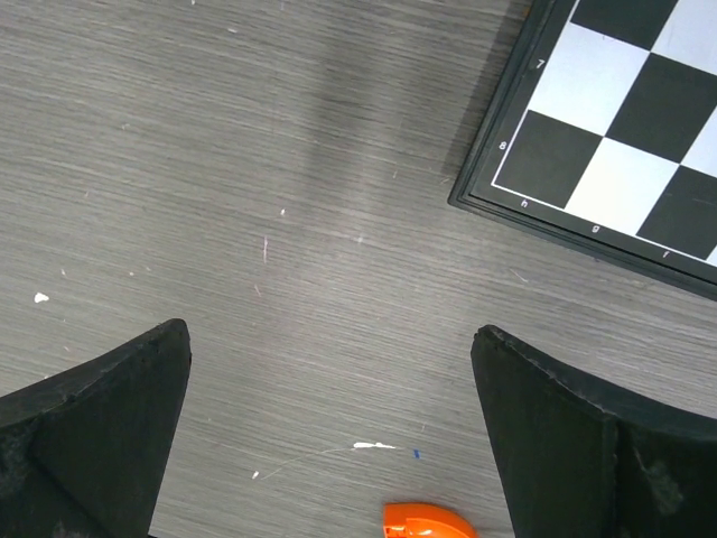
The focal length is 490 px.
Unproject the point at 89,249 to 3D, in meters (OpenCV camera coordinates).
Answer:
(-0.159, -0.012, 0.278)

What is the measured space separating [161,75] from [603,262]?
24.4cm

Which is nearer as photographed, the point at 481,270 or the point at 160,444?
the point at 160,444

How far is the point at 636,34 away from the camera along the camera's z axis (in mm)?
197

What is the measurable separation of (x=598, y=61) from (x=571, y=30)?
17 mm

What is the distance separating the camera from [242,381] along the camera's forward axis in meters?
0.306

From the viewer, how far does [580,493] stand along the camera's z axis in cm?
8.5

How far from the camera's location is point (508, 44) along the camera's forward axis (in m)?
0.220

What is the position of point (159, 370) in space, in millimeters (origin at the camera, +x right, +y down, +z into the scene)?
(-51, 26, 122)

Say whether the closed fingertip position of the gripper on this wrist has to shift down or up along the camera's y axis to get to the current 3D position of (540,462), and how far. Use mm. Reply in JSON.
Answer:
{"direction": "down", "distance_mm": 20}

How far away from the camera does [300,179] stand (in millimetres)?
252

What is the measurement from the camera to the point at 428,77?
228 millimetres

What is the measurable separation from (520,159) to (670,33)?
7.2 centimetres

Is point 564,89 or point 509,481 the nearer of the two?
point 509,481

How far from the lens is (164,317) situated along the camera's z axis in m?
0.292

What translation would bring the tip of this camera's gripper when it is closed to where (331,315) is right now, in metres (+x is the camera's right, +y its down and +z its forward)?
(-0.007, 0.007, 0.133)

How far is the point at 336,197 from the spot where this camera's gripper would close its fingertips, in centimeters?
12.0

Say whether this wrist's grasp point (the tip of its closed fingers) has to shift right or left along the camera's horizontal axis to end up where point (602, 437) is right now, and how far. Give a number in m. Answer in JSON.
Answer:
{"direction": "right", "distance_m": 0.048}

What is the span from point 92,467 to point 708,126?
24.9cm

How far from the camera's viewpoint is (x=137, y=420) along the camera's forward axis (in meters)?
0.108

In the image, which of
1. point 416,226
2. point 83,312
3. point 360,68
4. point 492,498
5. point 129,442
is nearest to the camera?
point 129,442

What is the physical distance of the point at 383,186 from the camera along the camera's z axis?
0.250 metres

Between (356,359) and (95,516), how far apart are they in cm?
20.8

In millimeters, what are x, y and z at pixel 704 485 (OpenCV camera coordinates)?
(40, 25, 57)

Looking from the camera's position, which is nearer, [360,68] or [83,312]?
[360,68]

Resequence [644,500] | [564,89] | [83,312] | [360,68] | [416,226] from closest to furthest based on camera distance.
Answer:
[644,500] < [564,89] < [360,68] < [416,226] < [83,312]

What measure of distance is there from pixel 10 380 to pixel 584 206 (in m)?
0.374
